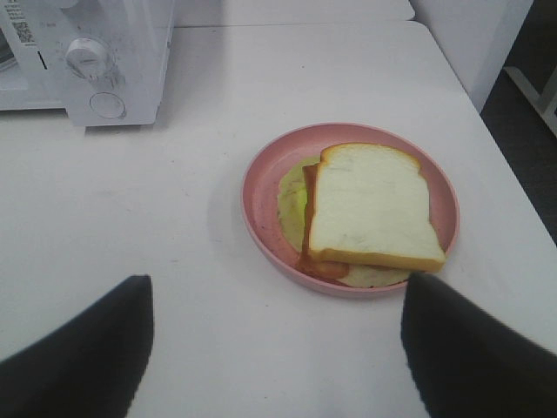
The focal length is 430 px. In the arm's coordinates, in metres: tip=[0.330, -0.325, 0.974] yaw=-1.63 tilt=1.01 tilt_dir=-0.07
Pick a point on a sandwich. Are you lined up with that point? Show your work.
Sandwich: at (370, 209)
Going straight down, the gripper lands: below the picture
Offset right in the picture ≈ 0.089 m
Offset up in the picture ≈ 0.169 m
Picture right, in the arm's axes = (cos(yaw), sin(yaw)) = (cos(-1.63), sin(-1.63)) = (-0.059, -0.998)
Picture up, in the arm's axes = (-sin(yaw), cos(yaw)) = (0.998, -0.059)
Move = offset right * picture right + offset up * picture up = 0.089 * (-0.059, -0.998) + 0.169 * (0.998, -0.059) = (0.163, -0.099) m
New position = tip + move = (0.330, -0.325) + (0.163, -0.099) = (0.493, -0.424) m
Length of the move = sqrt(0.163^2 + (-0.099)^2) = 0.191 m
Lined up (within 0.02 m)? 0.191 >= 0.02, so no
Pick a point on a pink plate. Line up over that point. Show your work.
Pink plate: at (262, 187)
Going straight down, the gripper lands: below the picture
Offset right in the picture ≈ -0.006 m
Offset up in the picture ≈ 0.228 m
Picture right, in the arm's axes = (cos(yaw), sin(yaw)) = (cos(-1.63), sin(-1.63)) = (-0.059, -0.998)
Picture up, in the arm's axes = (-sin(yaw), cos(yaw)) = (0.998, -0.059)
Move = offset right * picture right + offset up * picture up = -0.006 * (-0.059, -0.998) + 0.228 * (0.998, -0.059) = (0.228, -0.007) m
New position = tip + move = (0.330, -0.325) + (0.228, -0.007) = (0.558, -0.332) m
Length of the move = sqrt(0.228^2 + (-0.007)^2) = 0.228 m
Already lined up (within 0.02 m)? 0.228 >= 0.02, so no
